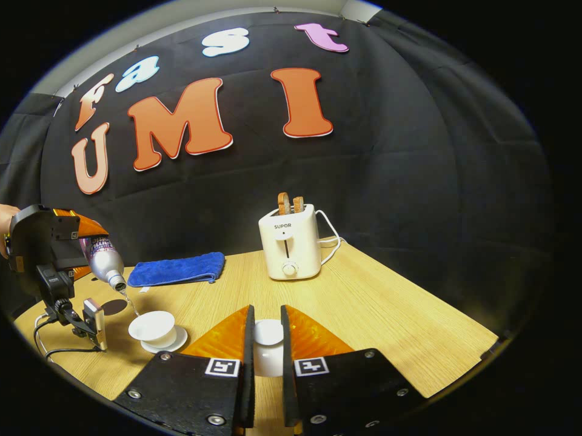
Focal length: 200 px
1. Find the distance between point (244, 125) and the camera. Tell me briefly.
The z-distance from the camera to point (244, 125) is 0.52 m.
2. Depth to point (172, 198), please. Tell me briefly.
The range from the camera to point (172, 198) is 0.55 m.
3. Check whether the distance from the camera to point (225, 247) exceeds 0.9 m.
No
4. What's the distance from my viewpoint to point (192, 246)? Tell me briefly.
The distance between the lens and point (192, 246) is 0.62 m.
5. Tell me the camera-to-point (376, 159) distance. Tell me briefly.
Relative to the camera, point (376, 159) sits at a depth of 0.58 m.
